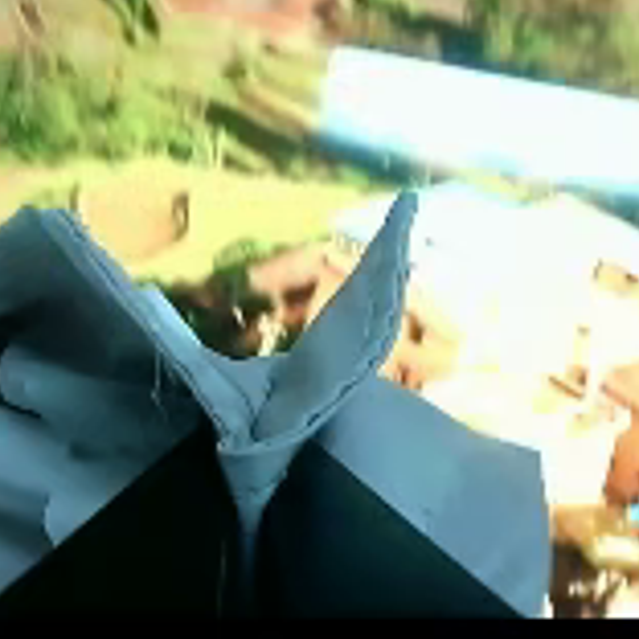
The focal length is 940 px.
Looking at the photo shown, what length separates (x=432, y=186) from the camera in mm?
540

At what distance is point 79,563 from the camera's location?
11.0 cm

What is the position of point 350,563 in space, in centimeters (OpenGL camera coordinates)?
(0.3, -2.7, -10.4)

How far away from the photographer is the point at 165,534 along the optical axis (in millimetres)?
117

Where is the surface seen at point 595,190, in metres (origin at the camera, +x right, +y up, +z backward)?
(0.153, 0.072, -0.537)

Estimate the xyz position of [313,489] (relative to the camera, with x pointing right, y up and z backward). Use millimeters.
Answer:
(-1, -22, -123)

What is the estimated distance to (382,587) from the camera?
9.8cm

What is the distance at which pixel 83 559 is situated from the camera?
11.1 centimetres

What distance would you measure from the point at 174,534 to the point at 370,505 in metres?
0.03

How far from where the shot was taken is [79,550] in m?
0.11

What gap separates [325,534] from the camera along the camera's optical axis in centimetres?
11.1

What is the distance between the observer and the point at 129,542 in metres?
0.11

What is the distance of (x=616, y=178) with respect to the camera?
1.765 ft

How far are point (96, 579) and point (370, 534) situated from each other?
32mm

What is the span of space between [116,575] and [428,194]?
0.45m
